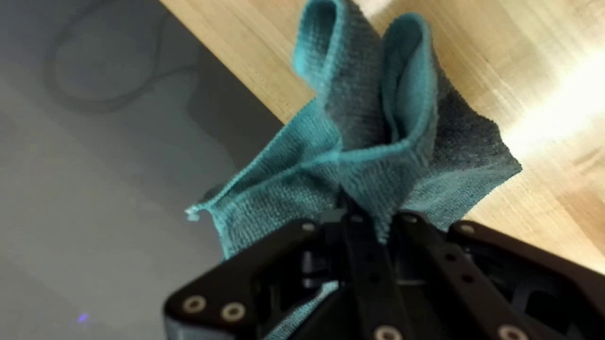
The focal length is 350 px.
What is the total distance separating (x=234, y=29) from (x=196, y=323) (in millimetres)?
317

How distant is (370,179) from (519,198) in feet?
0.85

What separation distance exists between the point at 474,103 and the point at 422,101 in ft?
0.63

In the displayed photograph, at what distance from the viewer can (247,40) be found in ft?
1.12

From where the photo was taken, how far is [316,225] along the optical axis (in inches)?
4.80

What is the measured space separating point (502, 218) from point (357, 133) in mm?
273

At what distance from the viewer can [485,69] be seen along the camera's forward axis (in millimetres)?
269

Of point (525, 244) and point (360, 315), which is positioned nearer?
point (360, 315)

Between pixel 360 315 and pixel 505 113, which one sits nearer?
pixel 360 315

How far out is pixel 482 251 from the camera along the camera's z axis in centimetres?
11.4

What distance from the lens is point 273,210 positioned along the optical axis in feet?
0.50

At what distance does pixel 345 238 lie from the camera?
0.372 feet

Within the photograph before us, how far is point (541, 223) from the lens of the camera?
32.3cm

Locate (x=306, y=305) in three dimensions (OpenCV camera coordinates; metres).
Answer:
(0.001, 0.046, 0.118)

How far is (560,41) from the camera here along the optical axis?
240 millimetres

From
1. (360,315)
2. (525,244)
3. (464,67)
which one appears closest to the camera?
(360,315)

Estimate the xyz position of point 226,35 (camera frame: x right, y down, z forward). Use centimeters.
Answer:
(-7.6, -13.5, 34.7)

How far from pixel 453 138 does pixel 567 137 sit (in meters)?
0.20

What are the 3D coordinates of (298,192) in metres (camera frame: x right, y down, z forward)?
(-0.002, 0.010, 0.151)

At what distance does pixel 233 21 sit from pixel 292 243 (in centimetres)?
28.7

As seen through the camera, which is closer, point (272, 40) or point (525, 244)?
point (525, 244)

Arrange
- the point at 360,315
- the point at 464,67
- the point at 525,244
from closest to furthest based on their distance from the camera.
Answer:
the point at 360,315
the point at 525,244
the point at 464,67

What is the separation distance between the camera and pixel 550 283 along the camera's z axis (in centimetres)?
9.9
